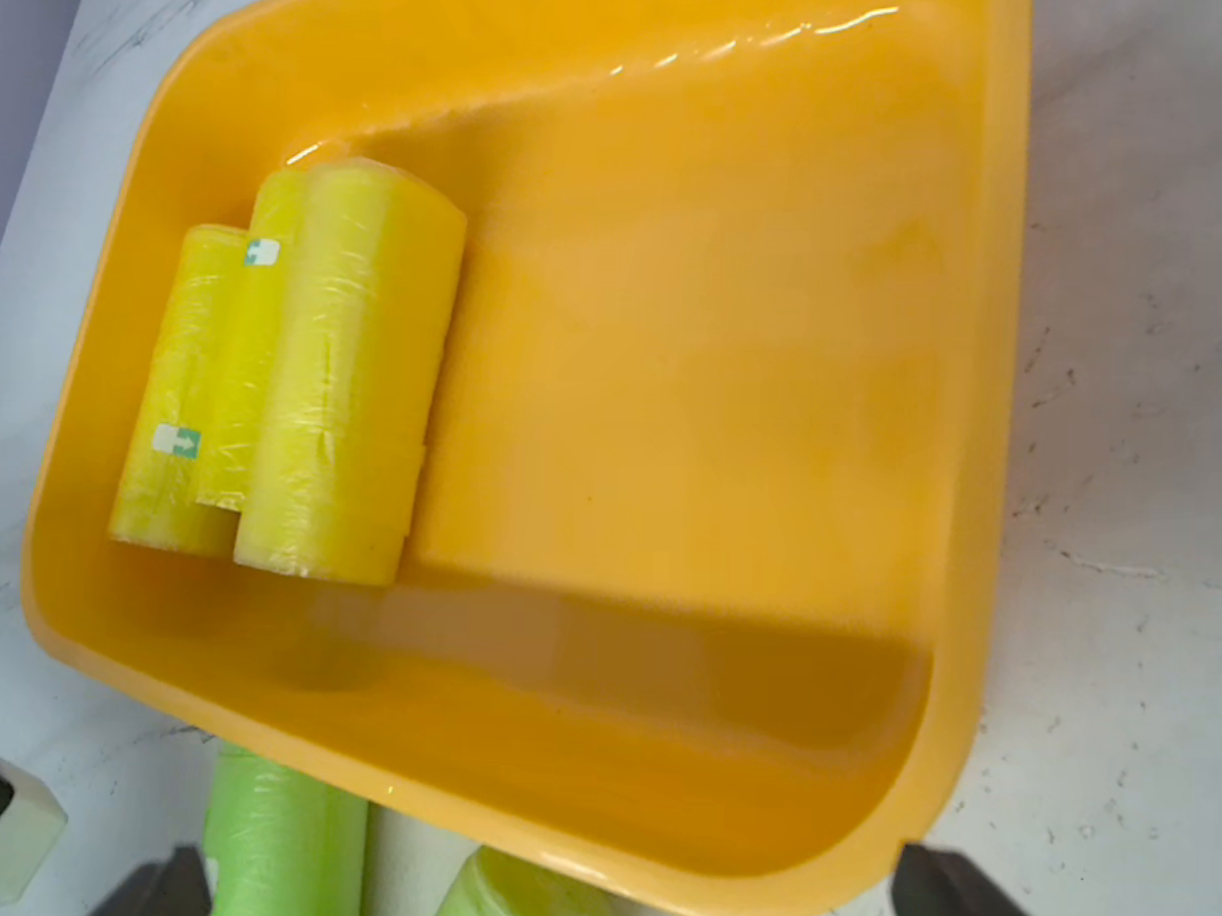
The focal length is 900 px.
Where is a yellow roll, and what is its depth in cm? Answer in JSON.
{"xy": [381, 237], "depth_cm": 31.3}
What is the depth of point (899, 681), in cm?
22.5
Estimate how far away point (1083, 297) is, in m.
0.226
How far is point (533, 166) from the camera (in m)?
0.348
